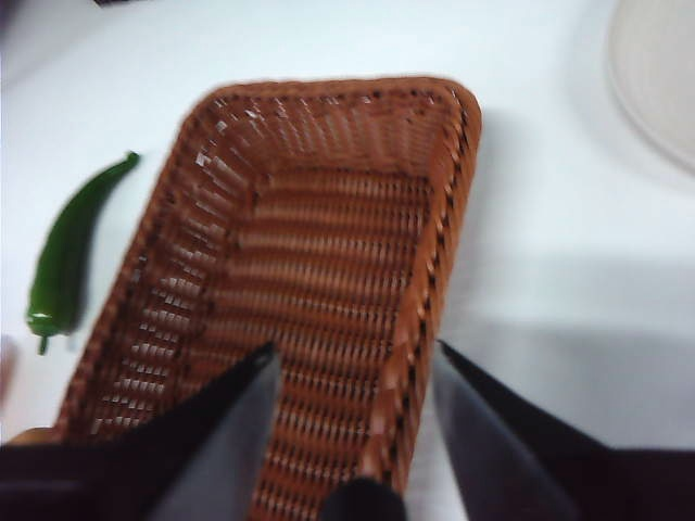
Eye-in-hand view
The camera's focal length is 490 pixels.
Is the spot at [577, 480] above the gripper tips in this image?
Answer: no
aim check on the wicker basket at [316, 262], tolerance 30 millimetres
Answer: no
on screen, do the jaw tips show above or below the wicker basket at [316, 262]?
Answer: below
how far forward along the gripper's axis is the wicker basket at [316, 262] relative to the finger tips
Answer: 19 centimetres
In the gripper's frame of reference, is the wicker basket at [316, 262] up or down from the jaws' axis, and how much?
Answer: 5 centimetres down
